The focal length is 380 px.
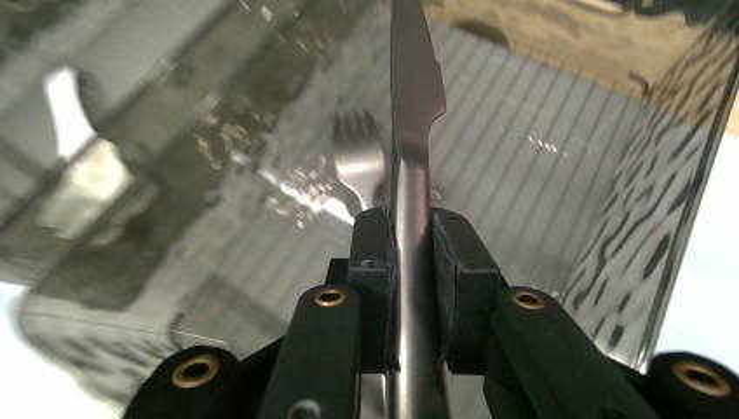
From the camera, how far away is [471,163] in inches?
8.00

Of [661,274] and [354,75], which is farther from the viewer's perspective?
[354,75]

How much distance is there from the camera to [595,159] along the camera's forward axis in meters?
0.201

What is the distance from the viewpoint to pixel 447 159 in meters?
0.204

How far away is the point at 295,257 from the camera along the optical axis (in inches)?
7.33

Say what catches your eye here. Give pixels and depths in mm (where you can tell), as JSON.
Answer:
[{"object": "metal fork", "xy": [359, 161]}, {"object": "metal table knife", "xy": [413, 131], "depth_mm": 135}]

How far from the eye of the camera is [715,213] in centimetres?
18.1

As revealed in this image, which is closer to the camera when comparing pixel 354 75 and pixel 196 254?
pixel 196 254

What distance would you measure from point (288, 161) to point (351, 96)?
0.176ft

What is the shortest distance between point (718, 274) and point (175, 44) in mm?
325

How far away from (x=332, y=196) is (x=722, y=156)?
0.201 m

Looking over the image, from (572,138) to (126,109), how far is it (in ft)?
0.691

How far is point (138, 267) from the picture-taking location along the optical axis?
7.01 inches

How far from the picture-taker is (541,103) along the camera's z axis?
0.216 meters

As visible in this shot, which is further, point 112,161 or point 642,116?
point 642,116

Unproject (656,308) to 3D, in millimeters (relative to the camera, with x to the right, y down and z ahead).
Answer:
(80, 28, 105)

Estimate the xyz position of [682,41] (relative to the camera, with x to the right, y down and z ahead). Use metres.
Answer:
(0.157, -0.084, 0.189)

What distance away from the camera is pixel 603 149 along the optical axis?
0.667ft
